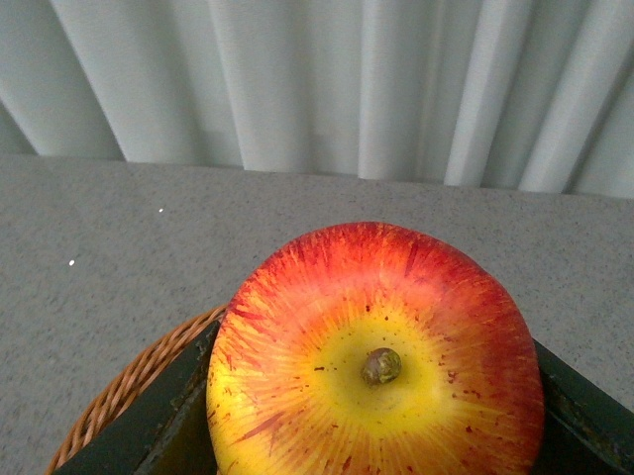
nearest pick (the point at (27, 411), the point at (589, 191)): The point at (27, 411)
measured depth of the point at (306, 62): 0.42 metres
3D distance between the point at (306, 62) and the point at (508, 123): 0.22 metres
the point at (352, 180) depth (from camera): 0.47 metres
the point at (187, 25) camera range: 0.42 metres
